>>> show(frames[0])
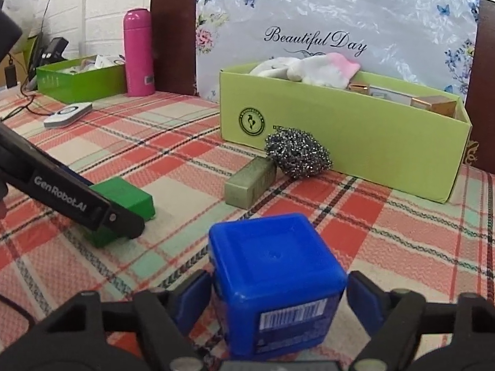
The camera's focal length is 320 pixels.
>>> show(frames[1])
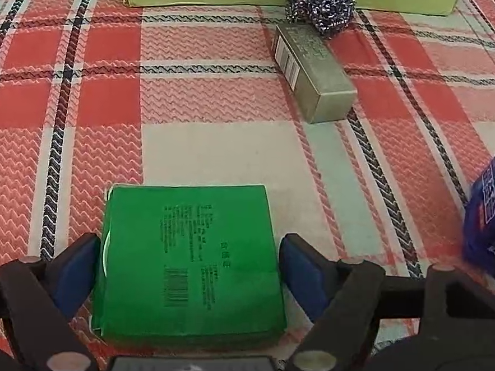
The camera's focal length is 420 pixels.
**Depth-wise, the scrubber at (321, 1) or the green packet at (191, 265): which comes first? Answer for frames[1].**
the green packet

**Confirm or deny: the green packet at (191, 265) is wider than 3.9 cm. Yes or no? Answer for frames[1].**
yes

